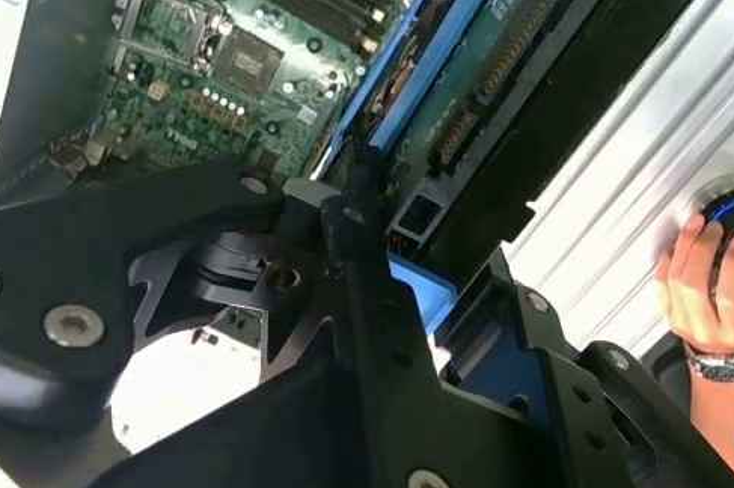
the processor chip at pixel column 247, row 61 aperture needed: 0.04 metres
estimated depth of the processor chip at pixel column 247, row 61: 0.45 metres
